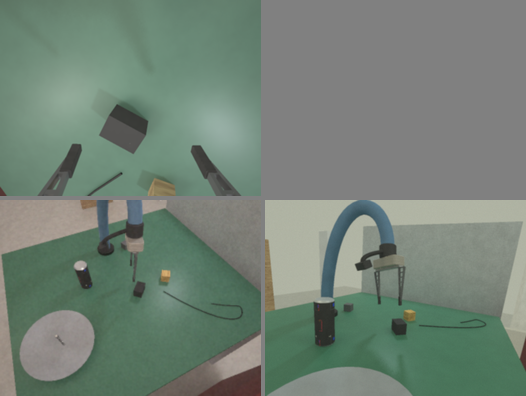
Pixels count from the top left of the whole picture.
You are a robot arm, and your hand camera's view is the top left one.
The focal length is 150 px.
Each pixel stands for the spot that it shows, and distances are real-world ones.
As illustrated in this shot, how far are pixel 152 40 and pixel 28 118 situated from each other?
0.855 feet

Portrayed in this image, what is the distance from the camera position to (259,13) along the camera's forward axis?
17.3 centimetres

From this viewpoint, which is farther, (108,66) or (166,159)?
(166,159)

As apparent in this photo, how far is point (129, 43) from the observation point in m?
0.209

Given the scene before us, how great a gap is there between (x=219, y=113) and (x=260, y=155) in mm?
92

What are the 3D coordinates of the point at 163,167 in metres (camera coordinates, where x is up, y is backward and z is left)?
(-0.122, -0.269, -0.058)

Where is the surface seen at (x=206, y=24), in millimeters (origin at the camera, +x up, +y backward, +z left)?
(88, -186, -91)

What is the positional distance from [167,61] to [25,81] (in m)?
0.234

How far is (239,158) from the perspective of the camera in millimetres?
237

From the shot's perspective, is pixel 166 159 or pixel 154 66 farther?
pixel 166 159

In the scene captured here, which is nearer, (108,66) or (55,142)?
(108,66)

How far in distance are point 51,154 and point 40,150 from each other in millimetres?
26

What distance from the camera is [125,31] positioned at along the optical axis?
0.672ft

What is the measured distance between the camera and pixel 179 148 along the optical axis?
0.823ft

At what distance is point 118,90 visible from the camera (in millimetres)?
235

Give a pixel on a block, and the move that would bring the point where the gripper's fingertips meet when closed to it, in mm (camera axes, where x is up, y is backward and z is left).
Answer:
(124, 129), offset (4, -65, 14)

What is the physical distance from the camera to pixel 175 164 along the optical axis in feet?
0.862

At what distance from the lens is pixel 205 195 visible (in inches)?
10.77
